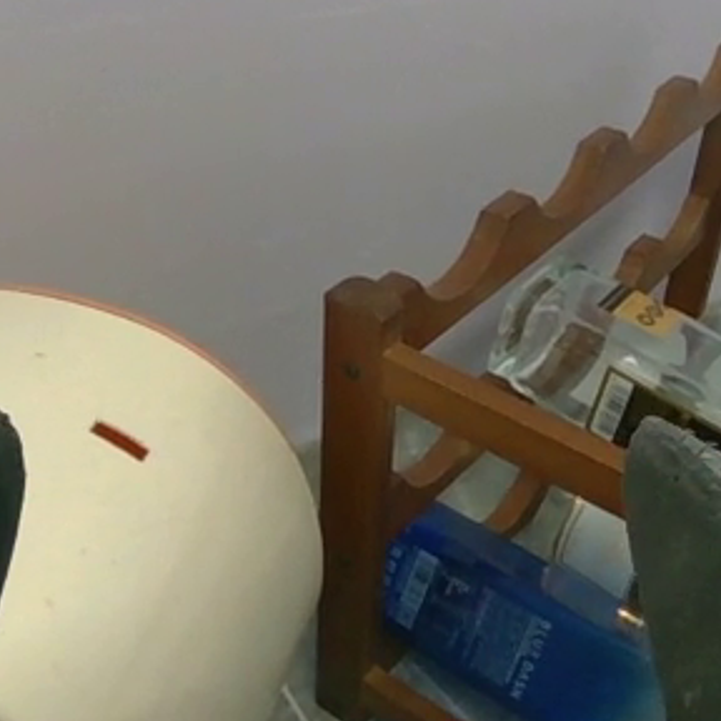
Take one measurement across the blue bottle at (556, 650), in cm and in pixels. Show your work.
True span ≈ 7.2 cm
Edge pixels: (517, 713), (597, 586)
Span in the image = sqrt((597 - 517)^2 + (713 - 586)^2) = 150 px
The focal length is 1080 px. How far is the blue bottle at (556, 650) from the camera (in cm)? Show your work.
Depth = focal length * true span / span in the image = 1080 * 7.2 / 150 = 51.8 cm
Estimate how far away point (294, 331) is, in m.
0.708
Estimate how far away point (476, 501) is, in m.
0.706
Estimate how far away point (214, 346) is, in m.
0.680
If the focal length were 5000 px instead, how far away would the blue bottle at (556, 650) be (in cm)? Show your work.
Depth = focal length * true span / span in the image = 5000 * 7.2 / 150 = 240.0 cm
